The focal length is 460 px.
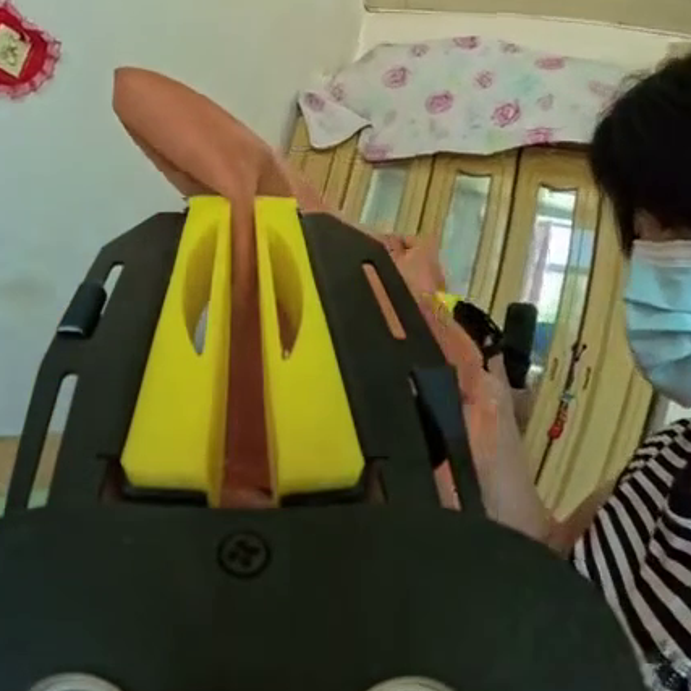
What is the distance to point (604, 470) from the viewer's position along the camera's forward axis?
2074mm

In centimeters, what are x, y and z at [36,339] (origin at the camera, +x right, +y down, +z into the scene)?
(-92.4, 2.9, 118.2)

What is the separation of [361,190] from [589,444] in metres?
1.656

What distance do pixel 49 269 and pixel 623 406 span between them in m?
2.454

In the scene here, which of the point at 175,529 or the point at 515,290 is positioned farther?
the point at 515,290

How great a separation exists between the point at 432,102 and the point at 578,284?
1.100 m

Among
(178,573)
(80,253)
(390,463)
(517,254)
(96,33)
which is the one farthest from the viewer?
(517,254)

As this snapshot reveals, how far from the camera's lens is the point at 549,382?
82.67 inches

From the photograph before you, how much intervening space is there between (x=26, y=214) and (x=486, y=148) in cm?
186.2

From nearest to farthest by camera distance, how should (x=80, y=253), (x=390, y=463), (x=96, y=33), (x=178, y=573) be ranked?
(x=178, y=573)
(x=390, y=463)
(x=96, y=33)
(x=80, y=253)

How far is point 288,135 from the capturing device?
80.86 inches

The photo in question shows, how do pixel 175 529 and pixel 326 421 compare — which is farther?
pixel 326 421

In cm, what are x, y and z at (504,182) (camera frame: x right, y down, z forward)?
(77.1, -71.6, 200.5)

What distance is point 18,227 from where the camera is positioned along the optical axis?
97.8 centimetres

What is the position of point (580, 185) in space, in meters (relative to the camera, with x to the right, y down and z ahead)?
(1.140, -0.670, 1.949)

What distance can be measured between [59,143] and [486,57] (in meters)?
1.973

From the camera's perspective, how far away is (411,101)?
199.9cm

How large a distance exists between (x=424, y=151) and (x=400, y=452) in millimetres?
2147

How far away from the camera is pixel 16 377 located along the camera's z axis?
117.3 centimetres

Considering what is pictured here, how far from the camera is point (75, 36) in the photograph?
875 millimetres

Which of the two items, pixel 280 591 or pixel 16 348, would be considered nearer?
pixel 280 591

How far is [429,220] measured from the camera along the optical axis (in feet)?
6.848

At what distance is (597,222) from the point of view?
6.427 ft
